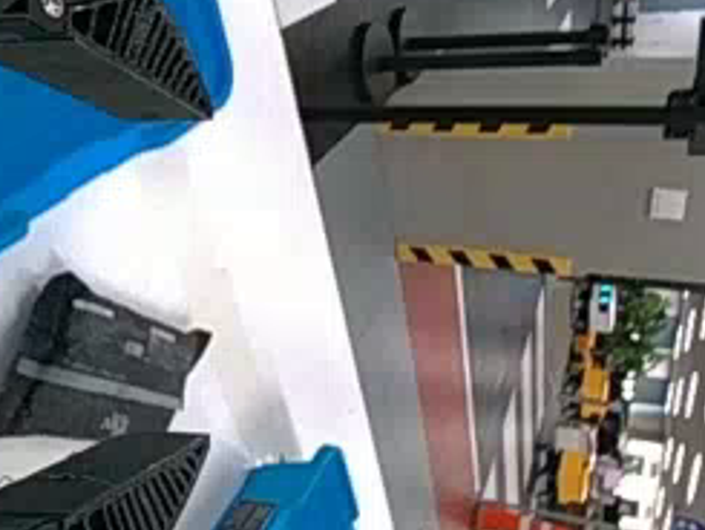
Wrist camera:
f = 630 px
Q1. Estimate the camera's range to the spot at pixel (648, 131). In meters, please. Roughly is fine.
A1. ~2.15 m

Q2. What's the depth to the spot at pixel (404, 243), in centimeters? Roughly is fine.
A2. ~285 cm

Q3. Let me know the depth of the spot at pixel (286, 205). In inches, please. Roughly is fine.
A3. ~23 in

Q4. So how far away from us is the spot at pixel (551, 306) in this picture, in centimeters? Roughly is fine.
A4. ~753 cm

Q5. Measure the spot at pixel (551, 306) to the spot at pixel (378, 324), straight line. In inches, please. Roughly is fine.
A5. ~209 in

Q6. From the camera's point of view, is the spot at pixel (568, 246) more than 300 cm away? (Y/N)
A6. N

